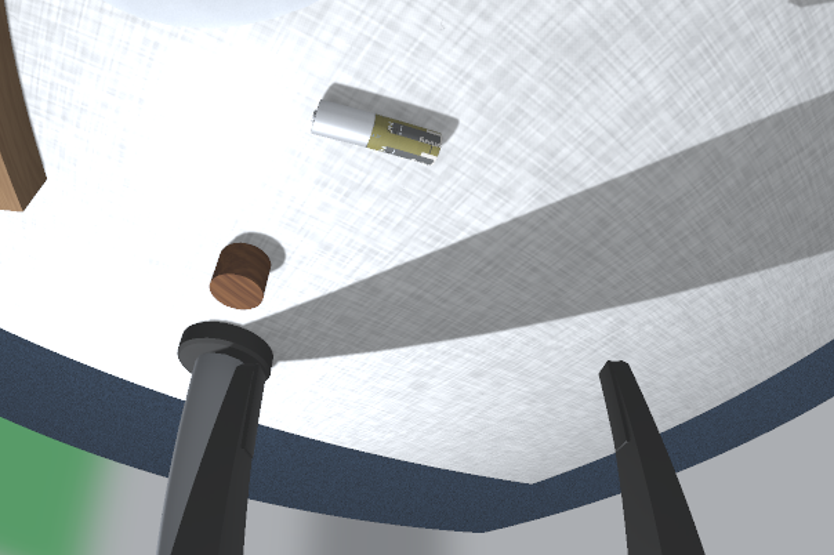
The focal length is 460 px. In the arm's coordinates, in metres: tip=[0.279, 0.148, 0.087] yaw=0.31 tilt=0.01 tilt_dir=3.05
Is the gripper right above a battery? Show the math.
Battery: at (376, 131)
Where the gripper would land: (421, 108)
Offset right in the picture ~ -0.023 m
Offset up in the picture ~ -0.004 m
Picture right, in the arm's axes = (cos(yaw), sin(yaw)) = (cos(0.31), sin(0.31)) = (0.952, 0.305)
Picture up, in the arm's axes = (-sin(yaw), cos(yaw)) = (-0.305, 0.952)
Move = offset right * picture right + offset up * picture up = -0.023 * (0.952, 0.305) + (-0.004) * (-0.305, 0.952) = (-0.021, -0.011) m
Target = tip + move = (0.279, 0.148) + (-0.021, -0.011) = (0.258, 0.137) m
Distance to move = sqrt((-0.021)**2 + (-0.011)**2) = 0.024 m
Lined up (within 0.02 m)? 0.024 >= 0.02, so no
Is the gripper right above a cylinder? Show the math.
Cylinder: at (240, 276)
Where the gripper would land: (421, 108)
Offset right in the picture ~ -0.115 m
Offset up in the picture ~ -0.099 m
Picture right, in the arm's axes = (cos(yaw), sin(yaw)) = (cos(0.31), sin(0.31)) = (0.952, 0.305)
Picture up, in the arm's axes = (-sin(yaw), cos(yaw)) = (-0.305, 0.952)
Move = offset right * picture right + offset up * picture up = -0.115 * (0.952, 0.305) + (-0.099) * (-0.305, 0.952) = (-0.079, -0.129) m
Target = tip + move = (0.279, 0.148) + (-0.079, -0.129) = (0.200, 0.019) m
Distance to move = sqrt((-0.079)**2 + (-0.129)**2) = 0.151 m
Lined up (within 0.02 m)? 0.151 >= 0.02, so no
